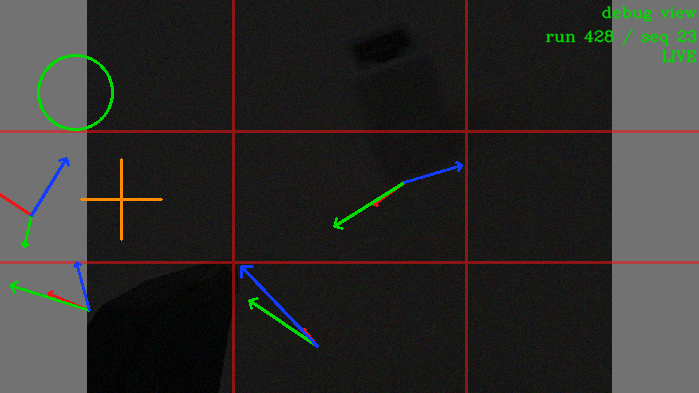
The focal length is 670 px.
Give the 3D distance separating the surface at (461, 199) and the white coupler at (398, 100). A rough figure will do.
0.03 m

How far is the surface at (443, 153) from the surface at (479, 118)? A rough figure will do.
0.02 m

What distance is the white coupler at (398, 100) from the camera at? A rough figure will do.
0.15 m

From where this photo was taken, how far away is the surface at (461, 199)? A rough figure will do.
0.16 m

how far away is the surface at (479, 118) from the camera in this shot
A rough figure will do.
0.18 m

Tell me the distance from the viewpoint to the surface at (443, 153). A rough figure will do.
0.17 m

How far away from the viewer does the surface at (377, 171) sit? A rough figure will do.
0.17 m

